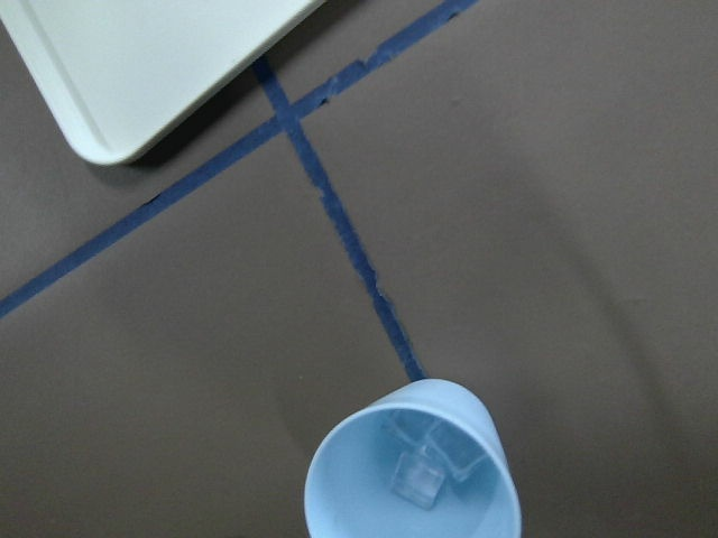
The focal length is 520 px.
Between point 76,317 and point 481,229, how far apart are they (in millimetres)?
248

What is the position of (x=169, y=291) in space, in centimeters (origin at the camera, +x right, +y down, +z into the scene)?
(-11.0, 1.4, 30.1)

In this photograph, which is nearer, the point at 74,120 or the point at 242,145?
the point at 242,145

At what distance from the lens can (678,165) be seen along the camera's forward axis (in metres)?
0.230

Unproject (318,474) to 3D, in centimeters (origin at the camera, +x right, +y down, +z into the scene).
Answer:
(-1.6, 7.8, 19.6)

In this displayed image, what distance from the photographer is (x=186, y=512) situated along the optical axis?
0.301m

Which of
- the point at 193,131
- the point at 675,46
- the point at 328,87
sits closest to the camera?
the point at 675,46

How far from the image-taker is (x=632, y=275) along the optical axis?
237 mm

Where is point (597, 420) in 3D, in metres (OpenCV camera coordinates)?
(0.111, 0.072, 0.242)

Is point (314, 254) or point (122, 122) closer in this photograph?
point (314, 254)

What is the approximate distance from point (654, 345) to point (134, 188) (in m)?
0.288

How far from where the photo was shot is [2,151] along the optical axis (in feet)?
1.087

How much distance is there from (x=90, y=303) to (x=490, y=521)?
10.04 inches

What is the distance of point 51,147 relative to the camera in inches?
12.64

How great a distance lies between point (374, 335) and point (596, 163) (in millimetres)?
135

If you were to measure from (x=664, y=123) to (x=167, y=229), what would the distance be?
0.260 metres

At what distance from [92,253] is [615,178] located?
0.956 feet

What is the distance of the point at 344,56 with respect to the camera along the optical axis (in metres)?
0.270

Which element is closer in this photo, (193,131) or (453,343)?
(453,343)

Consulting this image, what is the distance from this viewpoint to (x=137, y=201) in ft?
1.000

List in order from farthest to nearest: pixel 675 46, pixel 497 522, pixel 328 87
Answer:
pixel 328 87 → pixel 675 46 → pixel 497 522

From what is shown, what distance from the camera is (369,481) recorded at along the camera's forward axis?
0.751 feet

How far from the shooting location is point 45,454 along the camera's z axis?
0.328m
